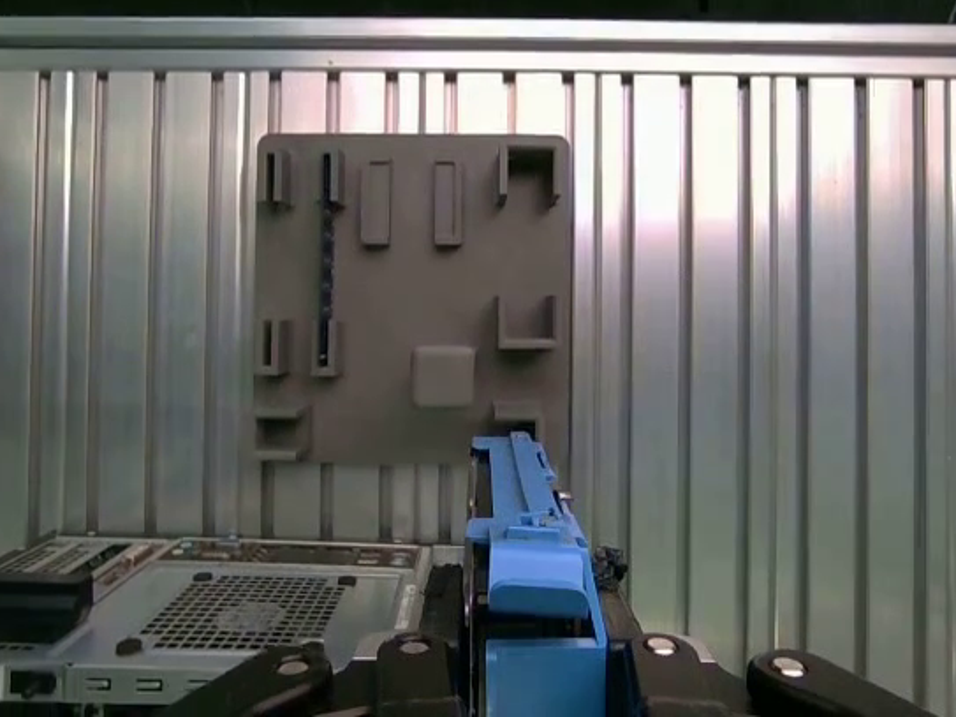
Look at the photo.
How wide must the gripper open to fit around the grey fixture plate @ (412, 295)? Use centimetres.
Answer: 20.8 cm.
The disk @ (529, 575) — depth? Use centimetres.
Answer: 12.2 cm.
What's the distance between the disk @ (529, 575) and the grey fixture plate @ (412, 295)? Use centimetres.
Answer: 33.9 cm.
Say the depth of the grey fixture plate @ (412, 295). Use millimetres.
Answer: 453 mm.
